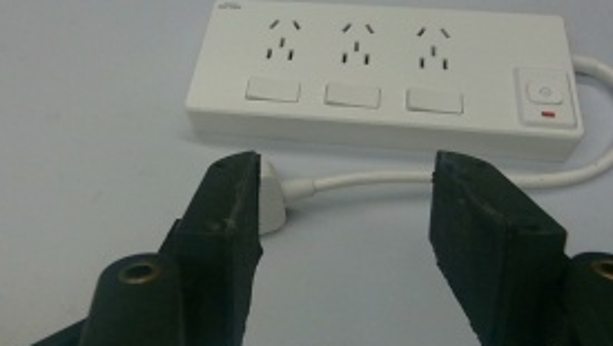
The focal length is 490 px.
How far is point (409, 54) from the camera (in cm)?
27.7
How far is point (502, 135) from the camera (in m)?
0.250
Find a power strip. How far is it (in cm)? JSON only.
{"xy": [371, 77], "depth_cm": 27.1}
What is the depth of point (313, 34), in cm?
28.9
